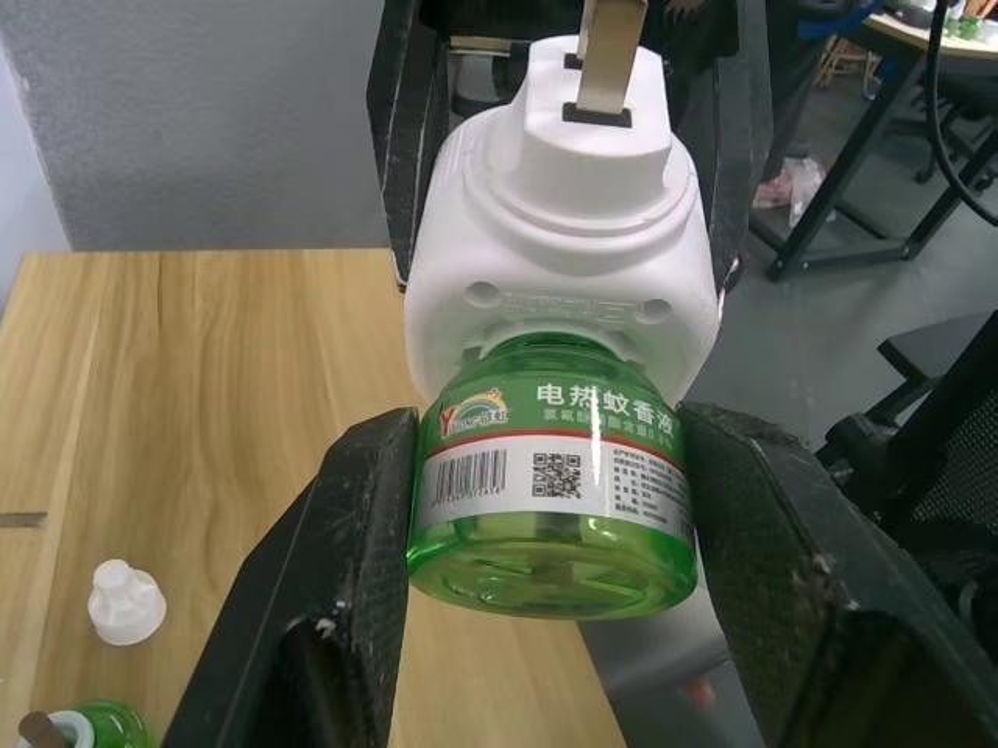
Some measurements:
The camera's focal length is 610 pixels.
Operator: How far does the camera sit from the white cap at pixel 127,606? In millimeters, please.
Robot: Approx. 253 mm
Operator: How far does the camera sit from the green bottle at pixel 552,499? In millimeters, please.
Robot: Approx. 74 mm
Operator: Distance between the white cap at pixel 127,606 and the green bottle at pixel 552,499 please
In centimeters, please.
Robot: Approx. 25.5 cm
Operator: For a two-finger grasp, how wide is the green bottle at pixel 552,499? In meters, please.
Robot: Approx. 0.036 m
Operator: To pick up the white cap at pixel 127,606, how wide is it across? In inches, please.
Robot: Approx. 1.2 in
